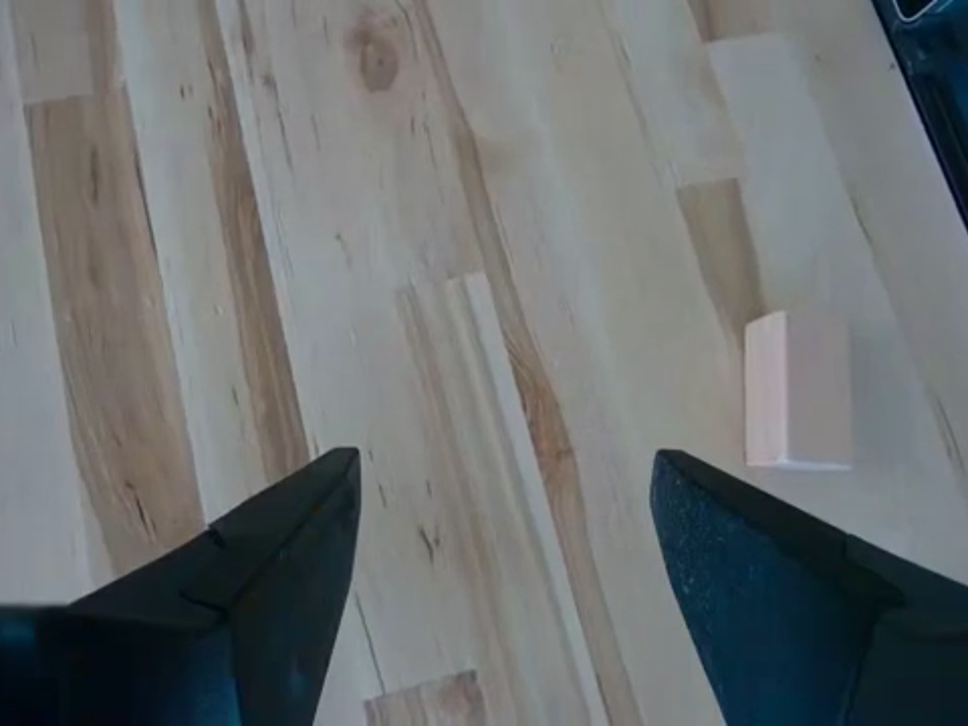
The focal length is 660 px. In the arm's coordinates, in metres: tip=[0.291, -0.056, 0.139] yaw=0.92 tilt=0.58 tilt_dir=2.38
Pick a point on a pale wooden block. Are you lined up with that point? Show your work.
Pale wooden block: pixel (797, 341)
Where the gripper would land: (461, 504)
Gap right in the image ≈ 0.128 m
Gap up in the image ≈ 0.060 m
Image right, in the arm's axes = (cos(yaw), sin(yaw)) = (cos(0.92), sin(0.92)) = (0.606, 0.796)
Image up, in the arm's axes = (-sin(yaw), cos(yaw)) = (-0.796, 0.606)
Move = gap right * image right + gap up * image up = 0.128 * (0.606, 0.796) + 0.060 * (-0.796, 0.606) = (0.030, 0.138) m
Goal = tip + move = (0.291, -0.056) + (0.030, 0.138) = (0.321, 0.082) m
Distance to move = sqrt(0.030^2 + 0.138^2) = 0.141 m
Lined up (within 0.02 m)? 0.141 >= 0.02, so no
